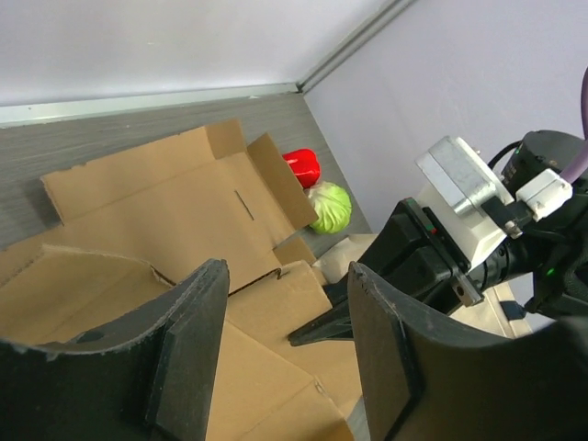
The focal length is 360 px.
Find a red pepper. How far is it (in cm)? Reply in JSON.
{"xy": [303, 161], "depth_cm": 66.0}
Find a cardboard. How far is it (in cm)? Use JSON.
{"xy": [178, 201], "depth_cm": 53.9}
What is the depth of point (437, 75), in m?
0.692
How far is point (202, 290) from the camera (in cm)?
10.7
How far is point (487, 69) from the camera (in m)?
0.638
